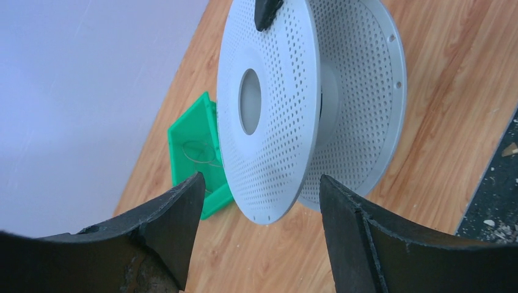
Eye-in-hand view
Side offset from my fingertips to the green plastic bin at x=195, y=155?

From here, 13.1 cm left.

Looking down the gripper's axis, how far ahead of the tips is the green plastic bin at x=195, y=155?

Still 22.8 cm.

